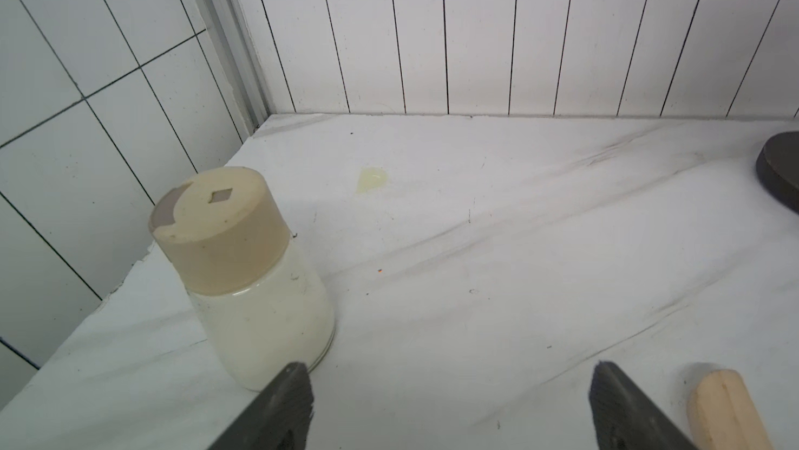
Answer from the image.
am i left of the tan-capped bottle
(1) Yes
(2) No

(2)

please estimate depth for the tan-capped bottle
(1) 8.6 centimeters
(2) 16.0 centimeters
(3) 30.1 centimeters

(2)

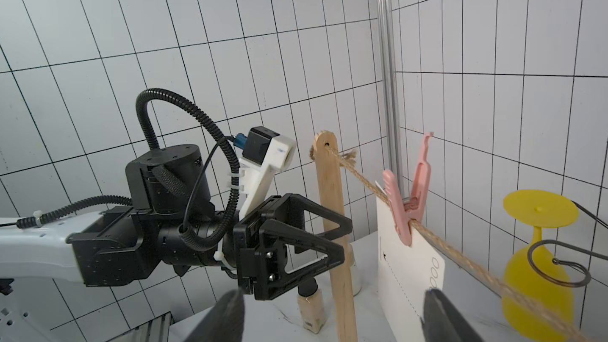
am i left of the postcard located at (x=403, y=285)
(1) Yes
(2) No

(1)

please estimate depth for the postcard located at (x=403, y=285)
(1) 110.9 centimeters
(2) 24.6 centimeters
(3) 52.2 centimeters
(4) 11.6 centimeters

(2)

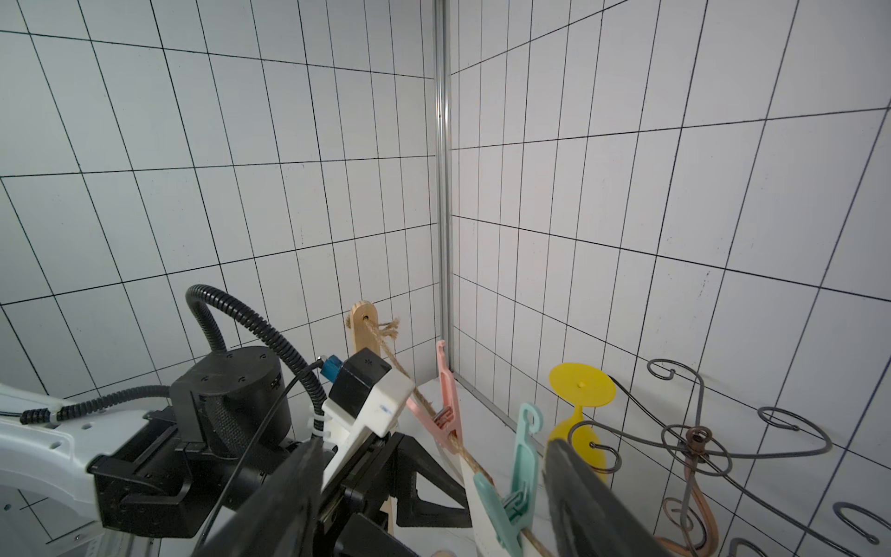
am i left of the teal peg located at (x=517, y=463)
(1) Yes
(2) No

(1)

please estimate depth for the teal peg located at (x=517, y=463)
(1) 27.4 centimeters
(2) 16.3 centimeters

(2)

